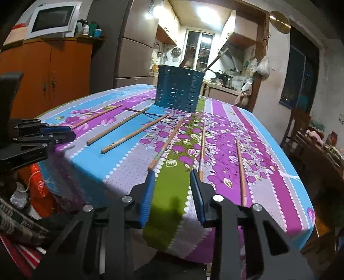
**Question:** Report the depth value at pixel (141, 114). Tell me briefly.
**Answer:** About 34.8 centimetres.

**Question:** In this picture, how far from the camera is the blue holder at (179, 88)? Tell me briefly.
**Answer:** Estimated at 39.4 centimetres.

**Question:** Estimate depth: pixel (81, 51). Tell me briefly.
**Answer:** Estimated at 63.2 centimetres.

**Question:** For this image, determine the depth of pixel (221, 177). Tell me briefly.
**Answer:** 18.8 centimetres from the camera.

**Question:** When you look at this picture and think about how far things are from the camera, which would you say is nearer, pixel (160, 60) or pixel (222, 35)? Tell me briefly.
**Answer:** Should be pixel (222, 35).

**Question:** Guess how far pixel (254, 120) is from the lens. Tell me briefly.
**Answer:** 55.0 centimetres, roughly.

